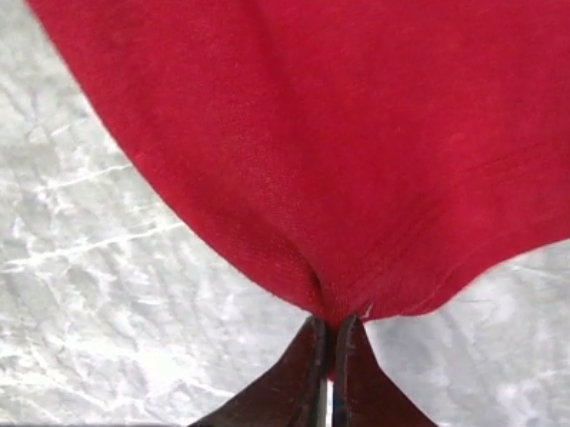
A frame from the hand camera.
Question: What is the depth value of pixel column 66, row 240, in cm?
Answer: Close to 19.6 centimetres.

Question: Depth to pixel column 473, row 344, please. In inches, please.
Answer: Looks like 7.6 inches.

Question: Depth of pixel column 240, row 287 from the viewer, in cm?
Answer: Pixel column 240, row 287 sits about 19.5 centimetres away.

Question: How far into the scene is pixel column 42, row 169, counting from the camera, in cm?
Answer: It's about 18.5 centimetres away.

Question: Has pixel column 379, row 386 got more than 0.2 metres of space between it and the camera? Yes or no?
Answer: No.

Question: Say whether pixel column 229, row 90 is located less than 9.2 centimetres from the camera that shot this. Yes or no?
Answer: No.

